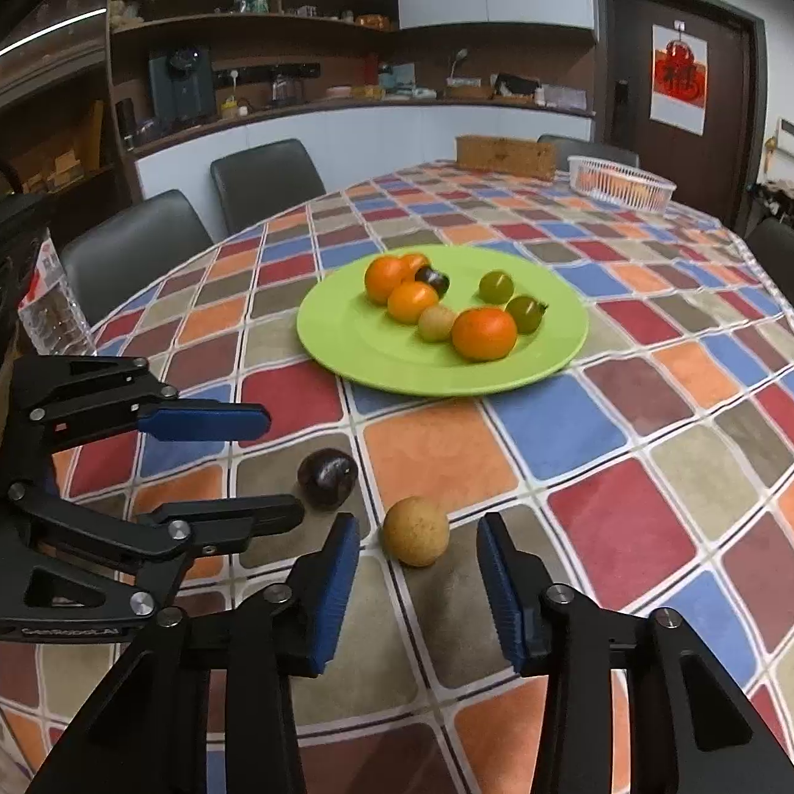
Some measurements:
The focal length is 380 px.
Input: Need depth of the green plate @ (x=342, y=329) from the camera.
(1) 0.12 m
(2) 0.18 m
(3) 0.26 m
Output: 3
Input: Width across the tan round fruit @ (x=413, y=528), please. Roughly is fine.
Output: 0.03 m
